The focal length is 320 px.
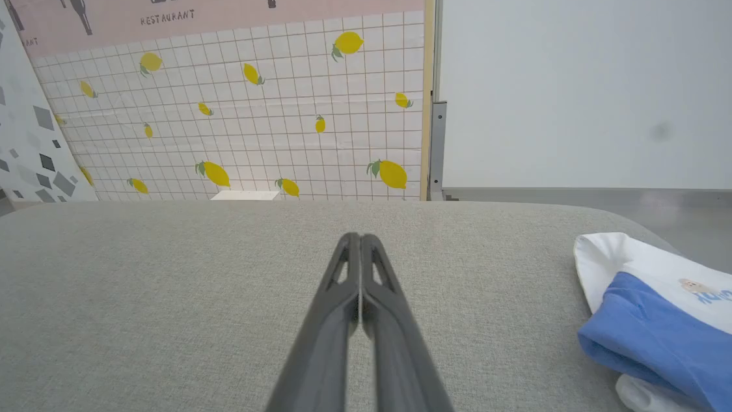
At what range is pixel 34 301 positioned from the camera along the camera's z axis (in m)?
0.303

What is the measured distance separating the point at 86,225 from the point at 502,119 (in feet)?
3.457

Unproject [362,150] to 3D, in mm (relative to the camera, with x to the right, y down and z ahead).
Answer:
(-9, -163, 951)

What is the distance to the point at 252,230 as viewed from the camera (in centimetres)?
40.0

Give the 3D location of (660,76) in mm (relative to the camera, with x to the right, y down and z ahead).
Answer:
(807, -356, 894)

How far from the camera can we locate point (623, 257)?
0.281 metres

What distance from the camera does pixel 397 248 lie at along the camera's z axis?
35.4 cm

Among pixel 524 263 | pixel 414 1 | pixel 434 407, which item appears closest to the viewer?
pixel 434 407

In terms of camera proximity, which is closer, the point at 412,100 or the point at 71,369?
the point at 71,369

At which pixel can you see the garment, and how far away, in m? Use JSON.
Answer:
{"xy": [680, 317], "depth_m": 0.219}

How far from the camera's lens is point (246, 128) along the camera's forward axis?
97.5 cm

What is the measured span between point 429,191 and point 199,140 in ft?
2.498

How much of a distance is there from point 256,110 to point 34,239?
63.6 centimetres

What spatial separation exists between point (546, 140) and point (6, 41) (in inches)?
70.00

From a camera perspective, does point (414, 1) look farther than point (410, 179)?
No

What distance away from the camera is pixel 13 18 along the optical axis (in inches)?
35.49

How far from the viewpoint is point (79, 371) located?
0.231 m

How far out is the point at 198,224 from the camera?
16.66 inches
